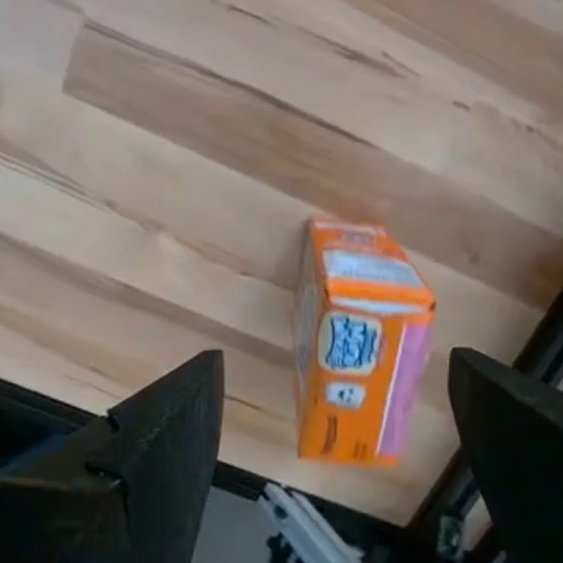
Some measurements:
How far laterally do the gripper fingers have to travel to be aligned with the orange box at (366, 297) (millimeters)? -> Right 14 millimeters
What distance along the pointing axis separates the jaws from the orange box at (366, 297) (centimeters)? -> About 6.6 centimeters
